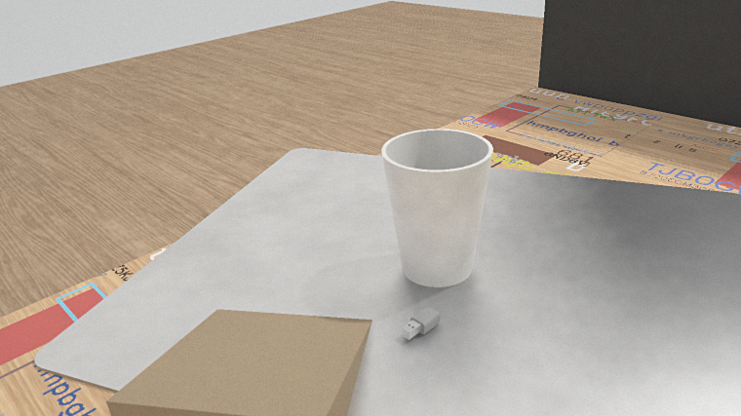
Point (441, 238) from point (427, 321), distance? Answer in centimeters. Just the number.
6.3
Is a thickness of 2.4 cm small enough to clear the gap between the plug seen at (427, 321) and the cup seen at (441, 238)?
yes
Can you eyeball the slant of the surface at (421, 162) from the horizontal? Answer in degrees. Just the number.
83
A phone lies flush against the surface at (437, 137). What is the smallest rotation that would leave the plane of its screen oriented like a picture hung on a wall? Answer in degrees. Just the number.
7
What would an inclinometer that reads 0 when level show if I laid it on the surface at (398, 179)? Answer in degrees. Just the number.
83
